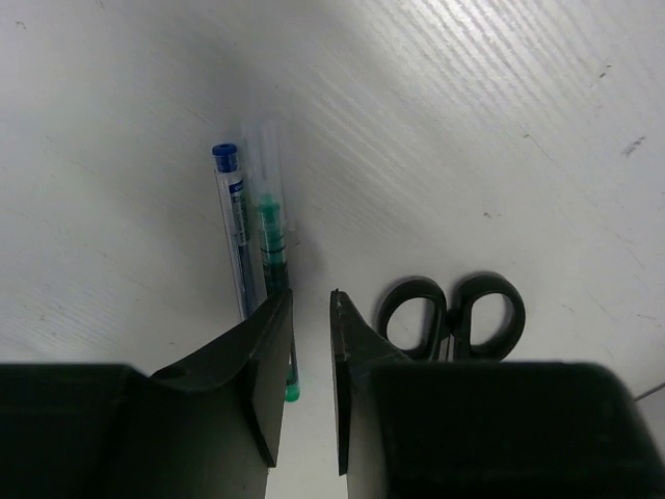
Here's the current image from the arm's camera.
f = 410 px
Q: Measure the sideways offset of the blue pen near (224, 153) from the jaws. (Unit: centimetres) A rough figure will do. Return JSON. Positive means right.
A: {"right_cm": -3}
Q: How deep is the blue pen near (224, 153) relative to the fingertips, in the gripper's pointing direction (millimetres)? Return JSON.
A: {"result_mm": 31}
